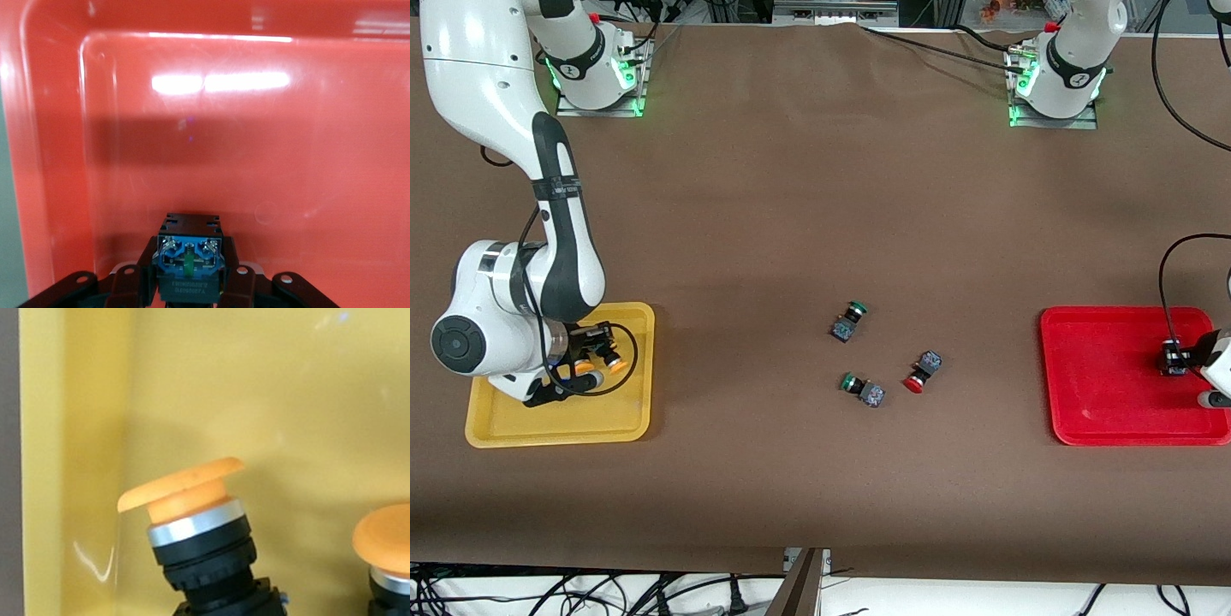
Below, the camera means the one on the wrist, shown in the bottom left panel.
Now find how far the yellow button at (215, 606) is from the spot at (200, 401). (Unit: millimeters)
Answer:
77
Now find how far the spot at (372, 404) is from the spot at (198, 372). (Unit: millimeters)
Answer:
62
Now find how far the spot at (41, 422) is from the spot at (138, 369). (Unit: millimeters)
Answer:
39
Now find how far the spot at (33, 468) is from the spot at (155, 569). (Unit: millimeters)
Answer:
66
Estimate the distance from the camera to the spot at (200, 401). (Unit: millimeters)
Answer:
189
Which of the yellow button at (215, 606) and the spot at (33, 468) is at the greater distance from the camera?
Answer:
spot at (33, 468)
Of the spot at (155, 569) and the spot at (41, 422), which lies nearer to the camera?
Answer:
spot at (41, 422)
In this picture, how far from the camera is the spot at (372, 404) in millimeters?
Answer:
172
